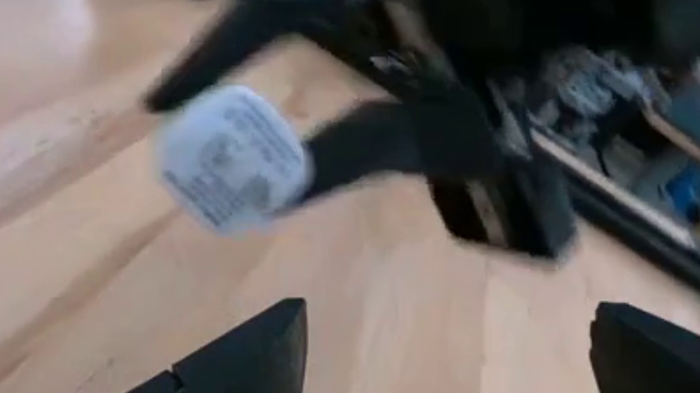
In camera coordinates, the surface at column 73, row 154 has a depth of 297 millimeters.
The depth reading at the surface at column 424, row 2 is 174 millimeters.
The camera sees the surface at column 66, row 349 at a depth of 216 millimeters.
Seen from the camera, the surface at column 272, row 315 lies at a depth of 96 millimeters.
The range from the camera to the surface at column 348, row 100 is 519 millimeters.
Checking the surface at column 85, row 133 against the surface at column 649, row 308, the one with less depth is the surface at column 85, row 133.
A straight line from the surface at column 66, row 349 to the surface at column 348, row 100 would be 351 millimeters long.
